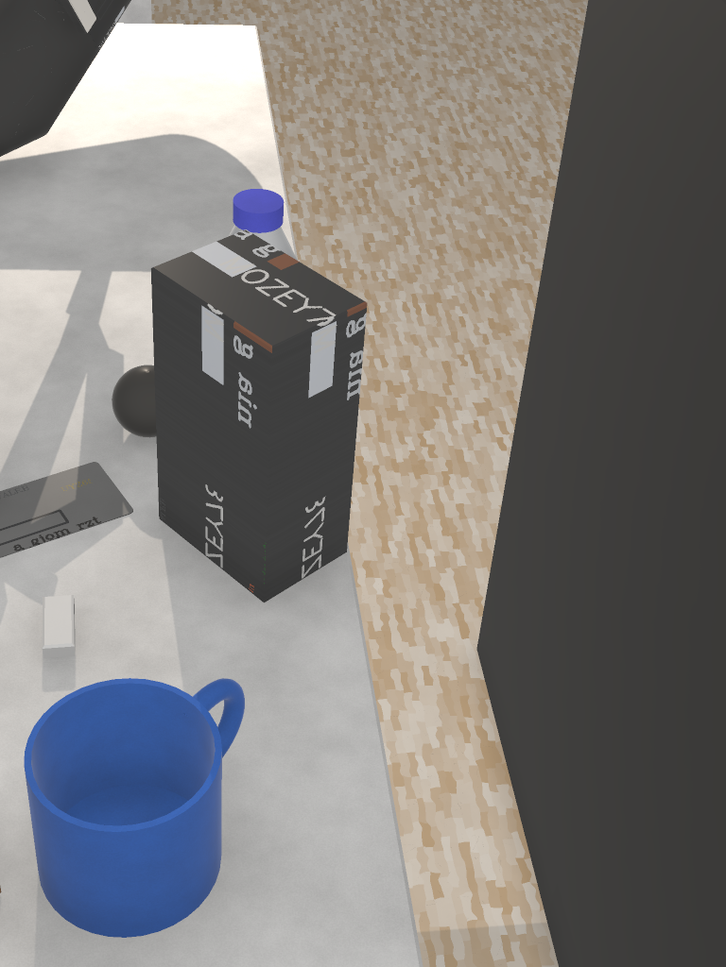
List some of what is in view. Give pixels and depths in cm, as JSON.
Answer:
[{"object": "mug", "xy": [129, 780], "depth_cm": 67.6}]

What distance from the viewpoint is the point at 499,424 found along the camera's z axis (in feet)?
8.16

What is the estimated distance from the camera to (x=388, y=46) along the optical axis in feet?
12.25

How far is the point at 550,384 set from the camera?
5.355ft

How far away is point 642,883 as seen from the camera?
1365mm

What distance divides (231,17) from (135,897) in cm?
352.8

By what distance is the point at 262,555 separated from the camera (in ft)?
2.51

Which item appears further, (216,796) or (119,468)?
(119,468)

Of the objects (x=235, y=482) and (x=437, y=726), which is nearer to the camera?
(x=235, y=482)

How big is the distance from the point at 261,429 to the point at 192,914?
236 mm

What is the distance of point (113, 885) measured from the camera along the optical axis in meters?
0.59

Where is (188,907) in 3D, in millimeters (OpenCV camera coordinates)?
(-77, 188, 626)

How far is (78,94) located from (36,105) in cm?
17.4

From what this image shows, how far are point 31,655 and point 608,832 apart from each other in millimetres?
884

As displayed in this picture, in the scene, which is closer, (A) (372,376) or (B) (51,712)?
(B) (51,712)

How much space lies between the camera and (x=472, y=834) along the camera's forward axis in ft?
5.94

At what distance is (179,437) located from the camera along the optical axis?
2.543 ft

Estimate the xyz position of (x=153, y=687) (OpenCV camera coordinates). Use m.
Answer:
(-0.094, 0.092, 0.634)
